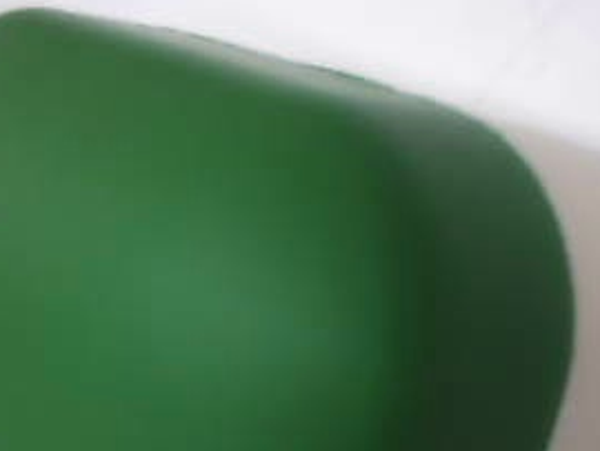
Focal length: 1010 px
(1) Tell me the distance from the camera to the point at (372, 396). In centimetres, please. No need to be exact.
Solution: 8 centimeters
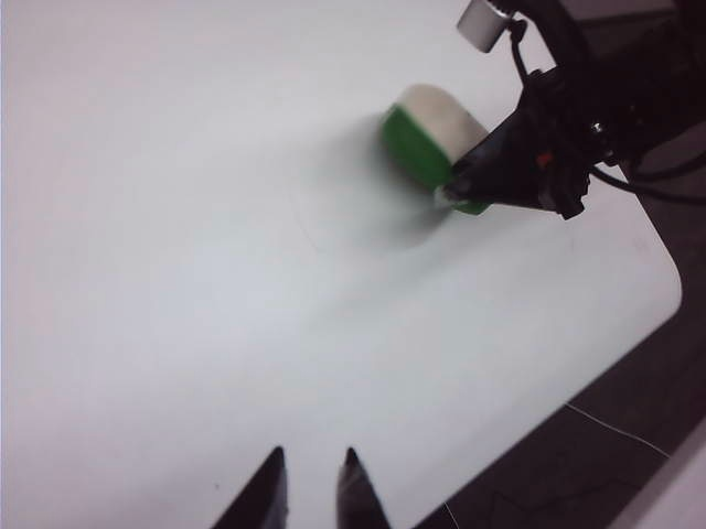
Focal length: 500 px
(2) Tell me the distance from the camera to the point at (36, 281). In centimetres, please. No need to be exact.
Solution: 29 centimeters
